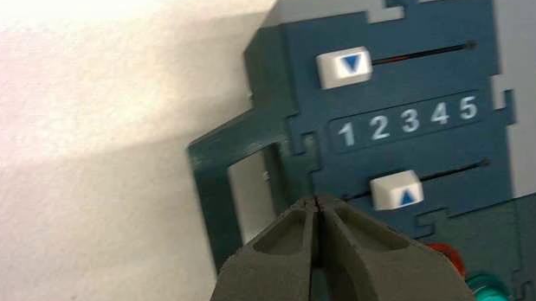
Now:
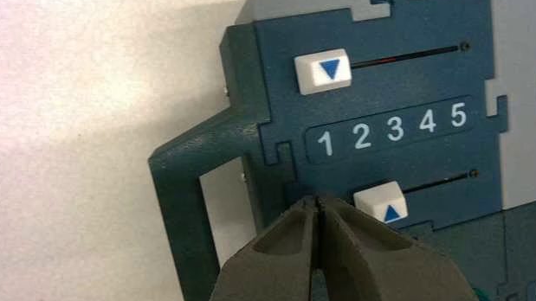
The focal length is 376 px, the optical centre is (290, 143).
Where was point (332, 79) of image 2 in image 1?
[354, 72]
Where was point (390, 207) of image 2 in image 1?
[406, 192]
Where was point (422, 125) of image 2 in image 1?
[435, 117]
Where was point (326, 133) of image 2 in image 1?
[347, 125]
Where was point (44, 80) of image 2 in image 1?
[82, 87]
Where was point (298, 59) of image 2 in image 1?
[320, 56]
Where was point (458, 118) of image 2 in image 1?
[468, 111]
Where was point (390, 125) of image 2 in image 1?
[405, 118]
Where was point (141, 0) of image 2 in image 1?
[171, 13]
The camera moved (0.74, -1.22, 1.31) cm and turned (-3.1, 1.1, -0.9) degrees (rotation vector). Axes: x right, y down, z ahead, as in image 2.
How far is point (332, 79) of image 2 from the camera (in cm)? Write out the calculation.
In image 1: (354, 72)
Lens distortion: small
With the camera's turn undone = (354, 72) rotated by (3.1, -1.1, 0.9) degrees = (349, 52)
Parallax in y = 52 - 79 = -27 px
Pixels from centre = 52 - 143 = -91 px
Depth = (focal length × move down - pixels from centre × move ahead) / parallax = (376 × (-1.22) - (-91) × 1.31) / (-27) = (-458.72 - (-119.21)) / (-27) = -339.51 / (-27) = 12.6 cm
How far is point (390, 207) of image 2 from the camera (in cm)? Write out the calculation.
In image 1: (406, 192)
Lens distortion: small
With the camera's turn undone = (406, 192) rotated by (3.1, -1.1, 0.9) degrees = (397, 173)
Parallax in y = 173 - 207 = -34 px
Pixels from centre = 173 - 143 = 30 px
Depth = (focal length × move down - pixels from centre × move ahead) / parallax = (376 × (-1.22) - 30 × 1.31) / (-34) = (-458.72 - 39.3) / (-34) = -498.02 / (-34) = 14.6 cm
